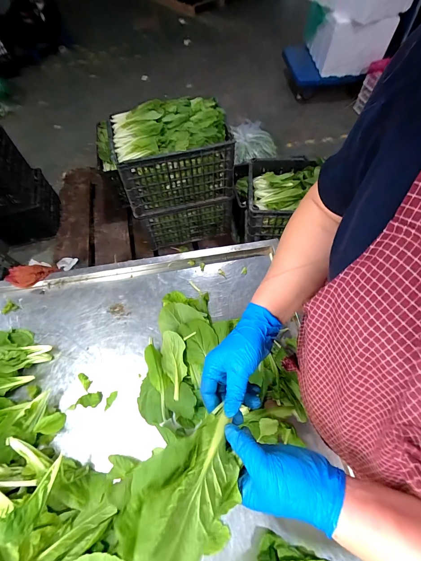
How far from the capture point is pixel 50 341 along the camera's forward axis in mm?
562

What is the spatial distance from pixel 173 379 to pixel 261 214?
2.374 feet

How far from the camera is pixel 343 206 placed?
36.0 centimetres

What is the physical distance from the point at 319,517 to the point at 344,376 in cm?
13.3

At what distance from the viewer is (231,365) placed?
34.5 centimetres

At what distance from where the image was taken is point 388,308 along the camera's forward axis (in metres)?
0.215

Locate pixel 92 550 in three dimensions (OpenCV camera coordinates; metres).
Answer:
(-0.167, 0.381, 0.379)

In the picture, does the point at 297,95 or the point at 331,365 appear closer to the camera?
the point at 331,365

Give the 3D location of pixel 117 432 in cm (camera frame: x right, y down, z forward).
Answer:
(-16.6, 27.4, 48.1)

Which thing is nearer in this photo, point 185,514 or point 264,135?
point 185,514

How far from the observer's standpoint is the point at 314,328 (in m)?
0.293

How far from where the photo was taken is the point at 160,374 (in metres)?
0.489

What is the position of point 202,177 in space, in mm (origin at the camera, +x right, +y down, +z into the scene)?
(-35, -431, 1118)

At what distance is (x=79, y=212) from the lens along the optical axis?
1.596 meters

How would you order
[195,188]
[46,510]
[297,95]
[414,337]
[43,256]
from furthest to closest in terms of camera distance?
1. [297,95]
2. [43,256]
3. [195,188]
4. [46,510]
5. [414,337]

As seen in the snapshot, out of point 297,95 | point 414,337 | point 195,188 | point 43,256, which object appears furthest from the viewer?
point 297,95

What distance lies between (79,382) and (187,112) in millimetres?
1032

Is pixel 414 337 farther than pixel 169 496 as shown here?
No

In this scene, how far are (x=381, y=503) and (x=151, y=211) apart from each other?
1180 mm

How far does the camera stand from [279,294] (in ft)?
1.220

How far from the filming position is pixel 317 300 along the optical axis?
0.277m

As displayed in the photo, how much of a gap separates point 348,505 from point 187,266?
490 mm

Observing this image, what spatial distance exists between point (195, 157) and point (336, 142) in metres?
1.385
